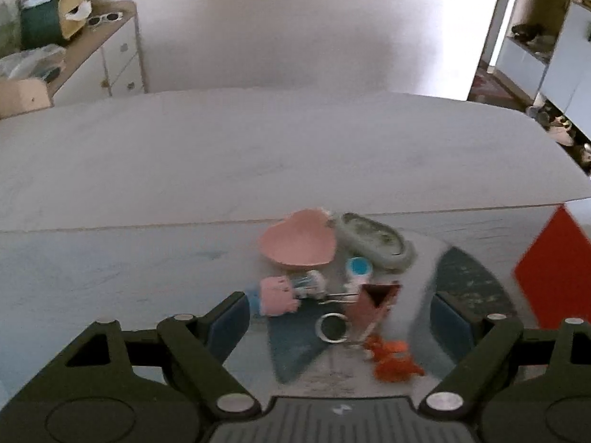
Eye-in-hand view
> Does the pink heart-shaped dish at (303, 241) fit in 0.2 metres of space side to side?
Yep.
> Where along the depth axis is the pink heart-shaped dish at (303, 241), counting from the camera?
About 0.324 metres.
